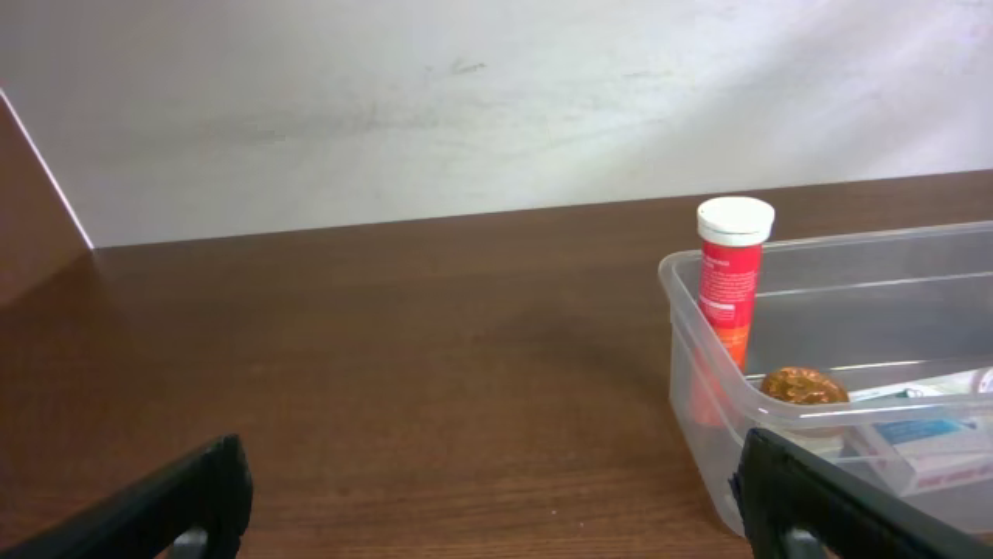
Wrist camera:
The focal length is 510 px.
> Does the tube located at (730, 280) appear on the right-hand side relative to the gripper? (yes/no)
Yes
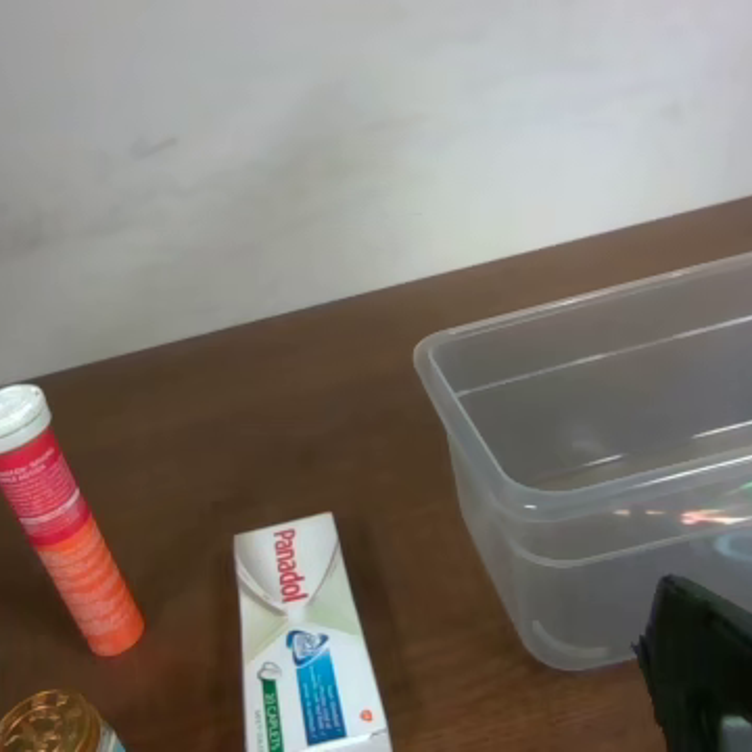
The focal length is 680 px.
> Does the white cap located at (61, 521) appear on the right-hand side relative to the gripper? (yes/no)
No
